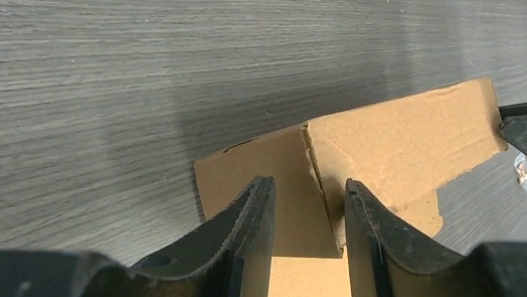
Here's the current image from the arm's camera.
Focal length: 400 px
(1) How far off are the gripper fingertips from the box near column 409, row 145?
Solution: 2.4 inches.
